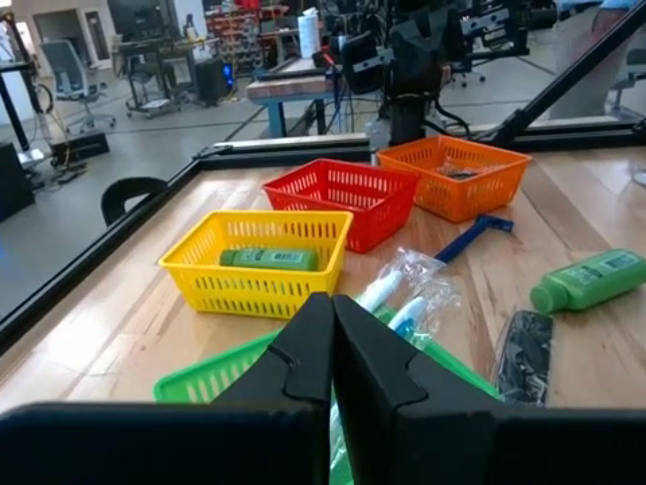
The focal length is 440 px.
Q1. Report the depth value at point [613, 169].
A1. 60.7 cm from the camera.

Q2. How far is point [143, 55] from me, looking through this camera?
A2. Depth: 428.6 cm.

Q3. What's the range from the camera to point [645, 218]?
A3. Looks like 47.9 cm.

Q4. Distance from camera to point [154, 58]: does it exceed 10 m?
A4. No

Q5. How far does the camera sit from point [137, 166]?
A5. It's roughly 345.5 cm from the lens.

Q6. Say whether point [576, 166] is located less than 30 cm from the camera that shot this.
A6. No

